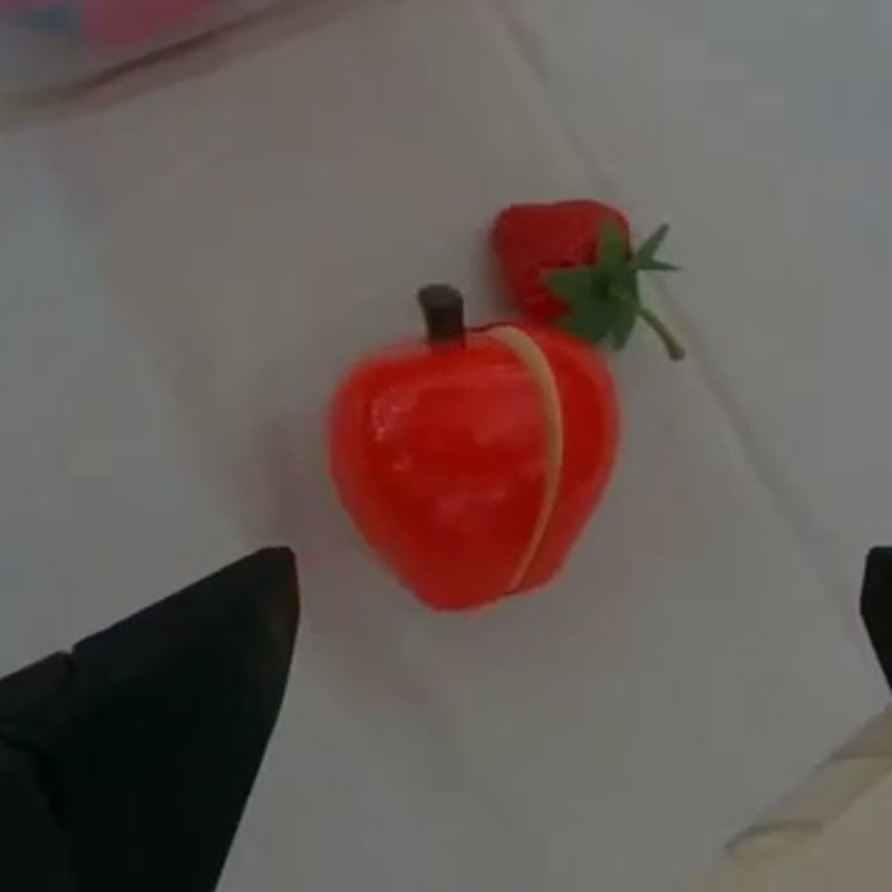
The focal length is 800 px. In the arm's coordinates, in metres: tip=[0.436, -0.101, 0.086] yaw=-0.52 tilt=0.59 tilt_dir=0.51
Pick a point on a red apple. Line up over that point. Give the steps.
Red apple: pixel (469, 464)
Where the gripper would land: (483, 585)
Offset right in the image ~ -0.006 m
Offset up in the image ~ 0.022 m
Image right, in the arm's axes = (cos(yaw), sin(yaw)) = (cos(-0.52), sin(-0.52)) = (0.868, -0.497)
Image up, in the arm's axes = (-sin(yaw), cos(yaw)) = (0.497, 0.868)
Move = offset right * image right + offset up * image up = -0.006 * (0.868, -0.497) + 0.022 * (0.497, 0.868) = (0.006, 0.022) m
Goal = tip + move = (0.436, -0.101) + (0.006, 0.022) = (0.442, -0.079) m
Length of the move = sqrt(0.006**2 + 0.022**2) = 0.023 m
Already lined up (within 0.02 m)? 0.023 >= 0.02, so no
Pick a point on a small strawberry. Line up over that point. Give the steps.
Small strawberry: pixel (568, 261)
Where the gripper would land: (483, 585)
Offset right in the image ~ 0.022 m
Offset up in the image ~ 0.071 m
Image right, in the arm's axes = (cos(yaw), sin(yaw)) = (cos(-0.52), sin(-0.52)) = (0.868, -0.497)
Image up, in the arm's axes = (-sin(yaw), cos(yaw)) = (0.497, 0.868)
Move = offset right * image right + offset up * image up = 0.022 * (0.868, -0.497) + 0.071 * (0.497, 0.868) = (0.054, 0.051) m
Goal = tip + move = (0.436, -0.101) + (0.054, 0.051) = (0.490, -0.050) m
Length of the move = sqrt(0.054**2 + 0.051**2) = 0.074 m
Already lined up (within 0.02 m)? 0.074 >= 0.02, so no
